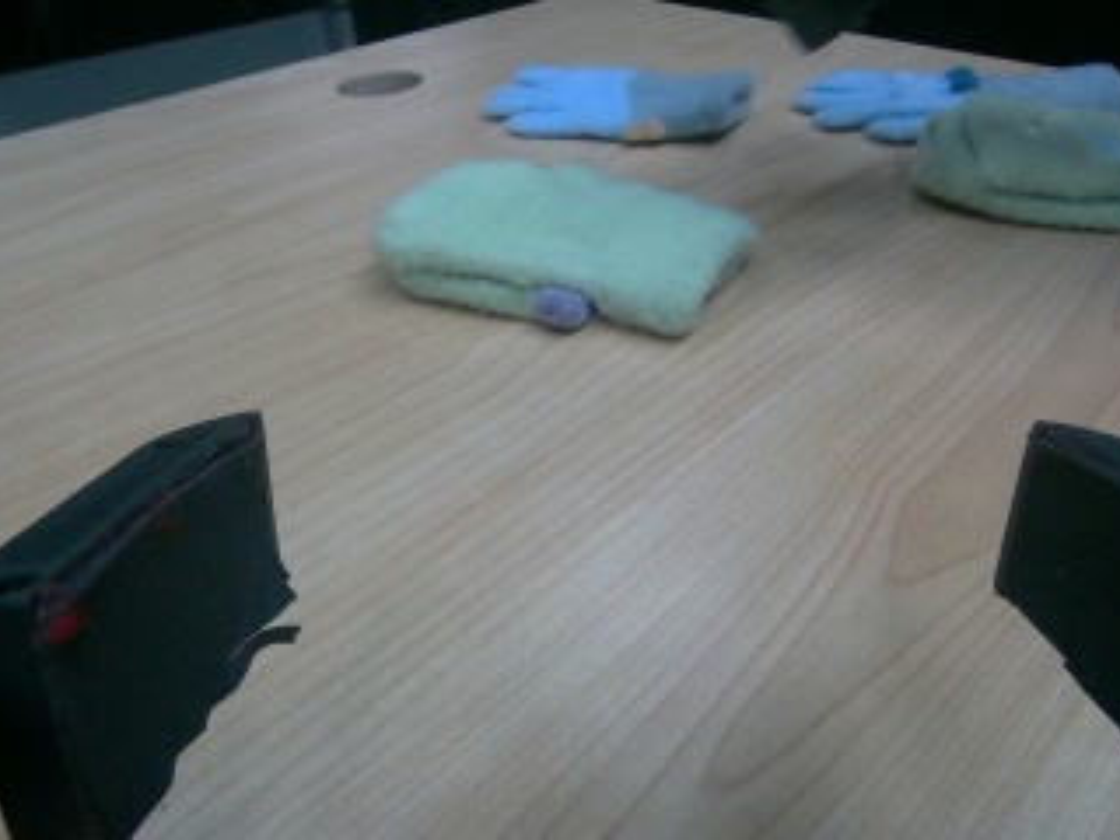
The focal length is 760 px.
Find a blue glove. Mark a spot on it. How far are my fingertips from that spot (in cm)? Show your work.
Where the fingertips would meet: pixel (631, 471), depth ~ 11.4 cm
Blue glove: pixel (621, 99), depth ~ 36.2 cm
Forward = object depth - fingertip depth = 36.2 - 11.4 = 24.8 cm
Right of the fingertips ~ 1.6 cm
Down from the fingertips ~ -16.1 cm
Distance = sqrt(forward**2 + right**2 + down**2) = sqrt(24.8**2 + 1.6**2 + (-16.1)**2) = 29.6 cm
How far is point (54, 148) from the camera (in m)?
0.386
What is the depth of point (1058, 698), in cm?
13.3
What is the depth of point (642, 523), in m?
0.169
